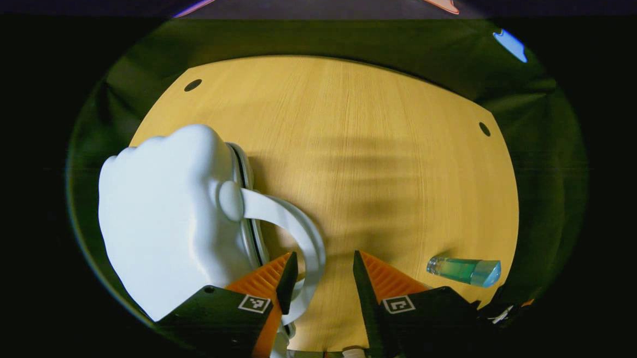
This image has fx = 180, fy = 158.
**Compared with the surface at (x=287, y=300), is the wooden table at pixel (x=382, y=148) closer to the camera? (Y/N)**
N

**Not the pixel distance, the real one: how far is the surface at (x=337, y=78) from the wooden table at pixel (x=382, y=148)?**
about 8.7 inches

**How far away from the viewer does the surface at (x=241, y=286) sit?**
about 3.1 inches

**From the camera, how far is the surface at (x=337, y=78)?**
about 13.3 inches

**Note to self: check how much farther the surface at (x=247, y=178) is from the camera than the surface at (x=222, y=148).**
about 1.5 inches

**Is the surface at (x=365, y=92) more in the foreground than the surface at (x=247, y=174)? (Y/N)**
N

